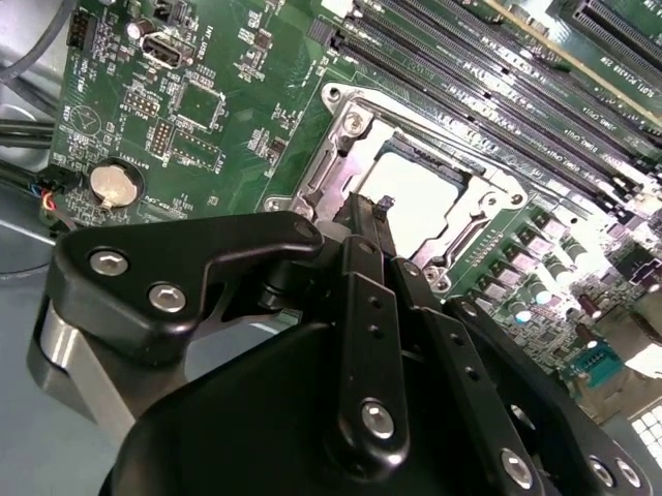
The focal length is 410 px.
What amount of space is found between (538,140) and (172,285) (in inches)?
6.10

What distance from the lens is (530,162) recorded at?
0.173m

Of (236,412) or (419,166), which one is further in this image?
(419,166)

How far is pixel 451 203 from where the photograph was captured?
0.583ft

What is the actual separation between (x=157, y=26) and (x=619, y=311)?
254 mm

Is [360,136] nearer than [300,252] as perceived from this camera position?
No

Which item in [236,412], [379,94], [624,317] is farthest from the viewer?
[624,317]

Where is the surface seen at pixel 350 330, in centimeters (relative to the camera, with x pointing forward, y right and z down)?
(7.9, 0.4, 1.6)

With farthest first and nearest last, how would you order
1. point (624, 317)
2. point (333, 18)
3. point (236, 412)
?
point (624, 317)
point (333, 18)
point (236, 412)

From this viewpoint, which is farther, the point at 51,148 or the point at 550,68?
the point at 51,148

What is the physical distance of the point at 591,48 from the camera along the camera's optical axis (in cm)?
15.0

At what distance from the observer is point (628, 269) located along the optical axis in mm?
196

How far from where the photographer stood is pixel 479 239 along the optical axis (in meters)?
0.195

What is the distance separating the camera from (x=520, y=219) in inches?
7.47

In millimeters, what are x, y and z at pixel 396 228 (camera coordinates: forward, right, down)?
(184, 30, -8)

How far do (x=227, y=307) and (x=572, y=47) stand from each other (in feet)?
0.505

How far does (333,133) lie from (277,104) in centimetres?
2.5

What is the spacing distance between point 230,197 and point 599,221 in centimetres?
17.2

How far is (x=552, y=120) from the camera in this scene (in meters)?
0.163

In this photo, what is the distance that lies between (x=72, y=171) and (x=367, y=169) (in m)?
0.130

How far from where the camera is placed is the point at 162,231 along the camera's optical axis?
0.279 ft

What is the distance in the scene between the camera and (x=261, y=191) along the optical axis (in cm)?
18.4

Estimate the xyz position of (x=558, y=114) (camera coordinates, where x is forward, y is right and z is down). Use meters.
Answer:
(0.161, 0.091, -0.052)
